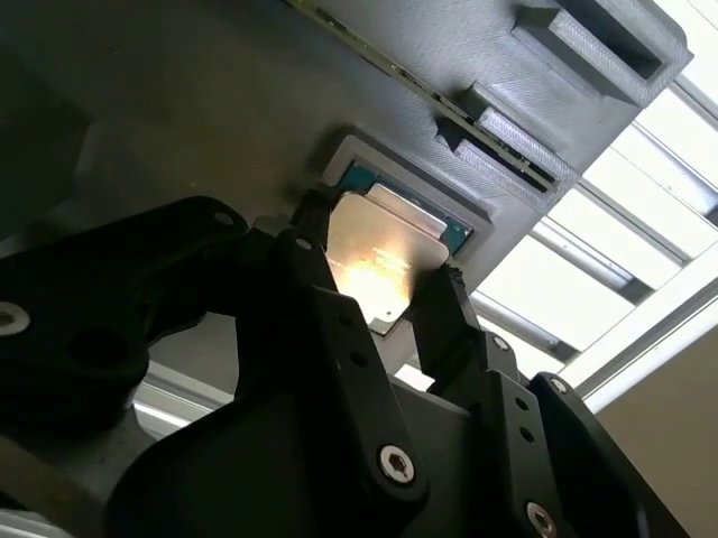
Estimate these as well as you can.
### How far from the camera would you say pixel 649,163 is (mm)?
154

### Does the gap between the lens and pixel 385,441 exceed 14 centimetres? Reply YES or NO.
NO.

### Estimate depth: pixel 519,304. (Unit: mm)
185

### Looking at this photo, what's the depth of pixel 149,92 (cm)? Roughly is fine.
14

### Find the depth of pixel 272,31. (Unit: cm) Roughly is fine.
13

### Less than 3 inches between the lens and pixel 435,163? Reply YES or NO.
NO.

